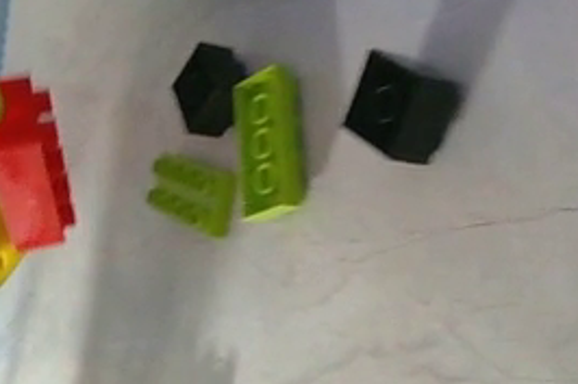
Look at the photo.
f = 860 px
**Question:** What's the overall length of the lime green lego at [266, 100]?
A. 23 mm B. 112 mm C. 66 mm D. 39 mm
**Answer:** C. 66 mm

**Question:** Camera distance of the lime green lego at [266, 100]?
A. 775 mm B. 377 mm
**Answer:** B. 377 mm

